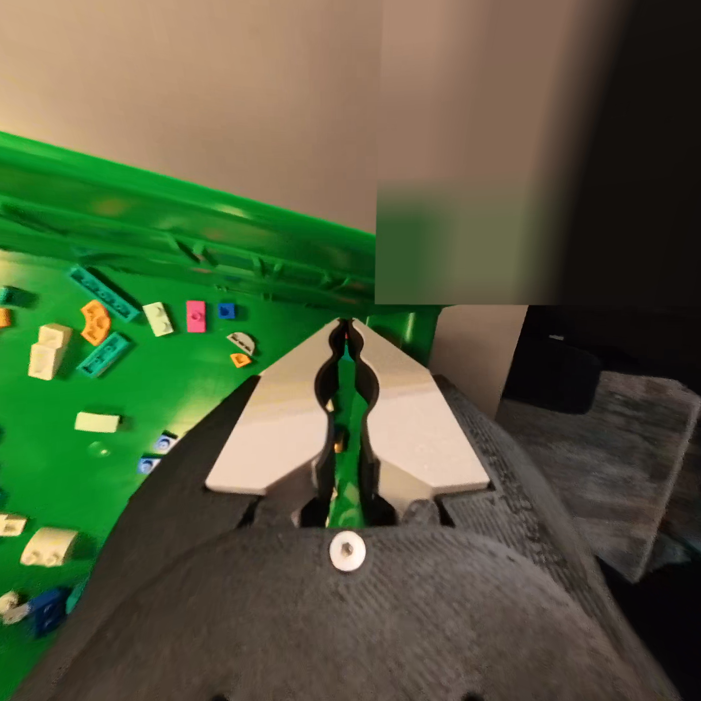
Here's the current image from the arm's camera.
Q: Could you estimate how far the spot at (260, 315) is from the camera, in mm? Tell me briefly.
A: 164 mm or so.
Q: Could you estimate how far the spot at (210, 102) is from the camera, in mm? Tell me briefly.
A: 148 mm or so.
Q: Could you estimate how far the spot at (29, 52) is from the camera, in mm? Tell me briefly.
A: 128 mm or so.
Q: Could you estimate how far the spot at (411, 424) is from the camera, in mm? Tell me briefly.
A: 79 mm or so.
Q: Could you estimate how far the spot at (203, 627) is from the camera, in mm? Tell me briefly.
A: 42 mm or so.
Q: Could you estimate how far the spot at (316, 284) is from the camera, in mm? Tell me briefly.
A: 116 mm or so.
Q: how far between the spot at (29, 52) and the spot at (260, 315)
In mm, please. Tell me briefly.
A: ~147 mm
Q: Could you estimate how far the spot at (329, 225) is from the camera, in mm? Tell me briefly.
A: Approximately 72 mm.
